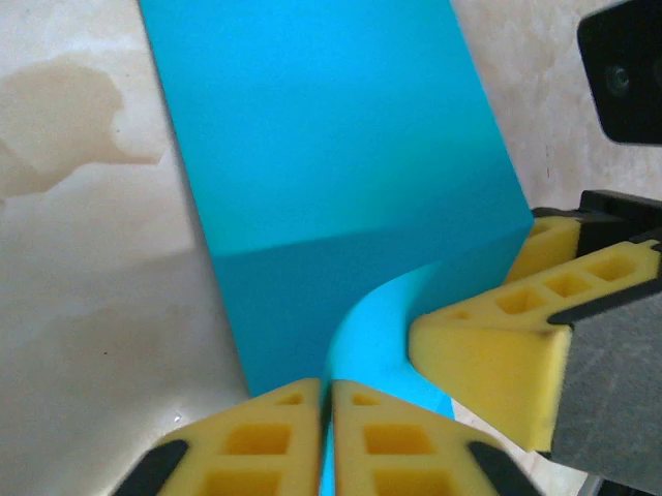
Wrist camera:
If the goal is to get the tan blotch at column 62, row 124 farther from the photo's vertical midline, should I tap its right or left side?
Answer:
right
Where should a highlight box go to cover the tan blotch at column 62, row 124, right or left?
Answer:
left
